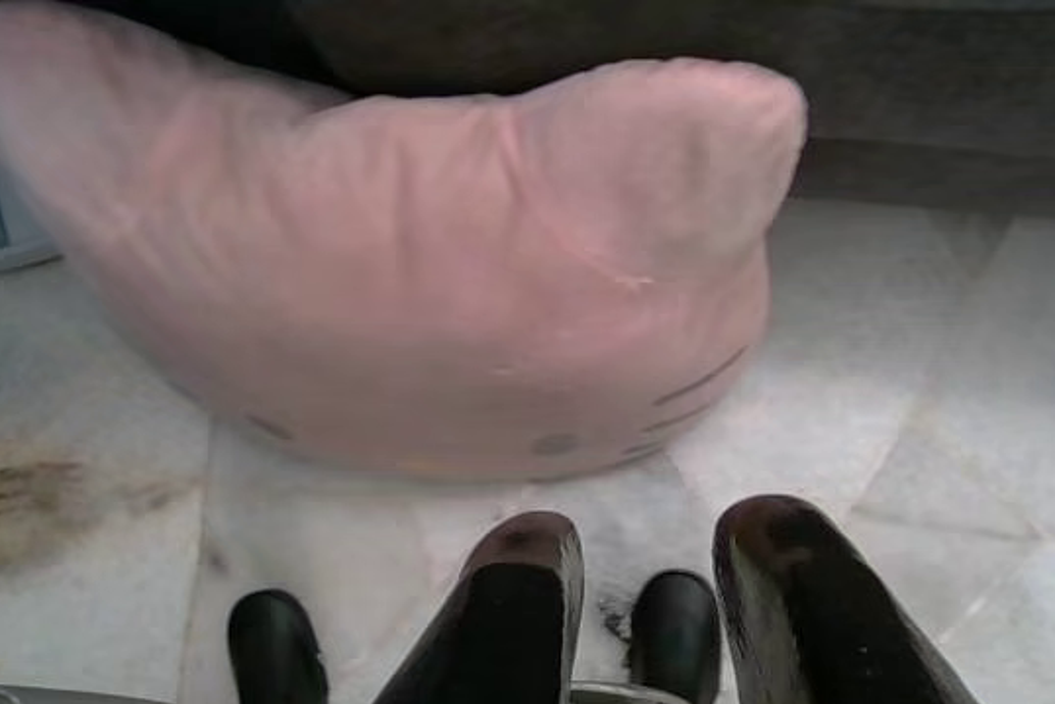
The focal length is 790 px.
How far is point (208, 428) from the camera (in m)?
0.680
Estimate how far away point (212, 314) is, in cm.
41.7
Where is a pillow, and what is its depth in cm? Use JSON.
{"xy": [406, 255], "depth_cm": 37.7}
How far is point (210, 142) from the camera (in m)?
0.370
